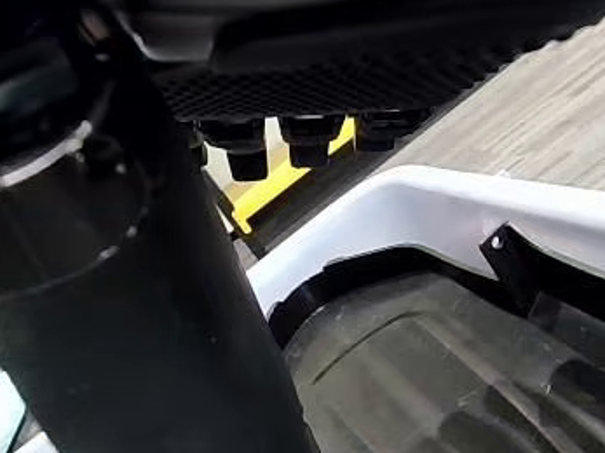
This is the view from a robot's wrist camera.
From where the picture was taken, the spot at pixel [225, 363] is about 0.077 metres away.
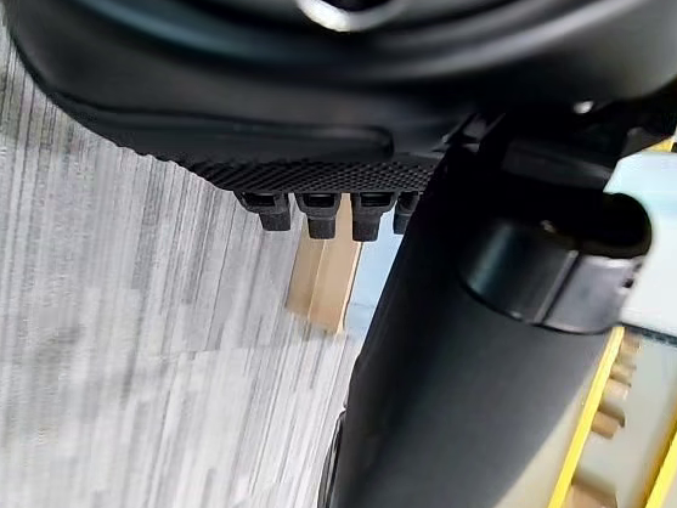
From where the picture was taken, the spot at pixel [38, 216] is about 0.526 metres away.
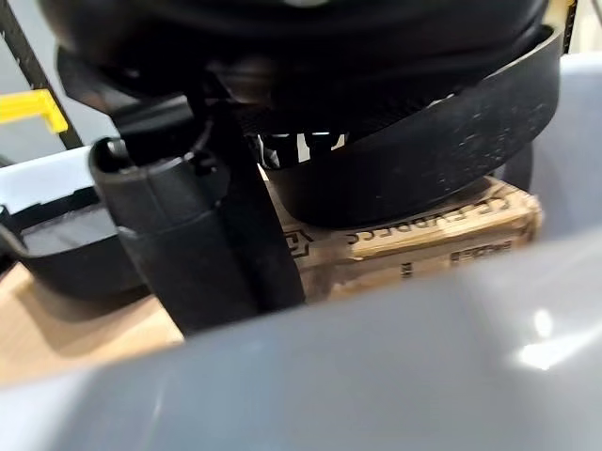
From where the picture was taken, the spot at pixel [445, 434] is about 0.063 metres away.
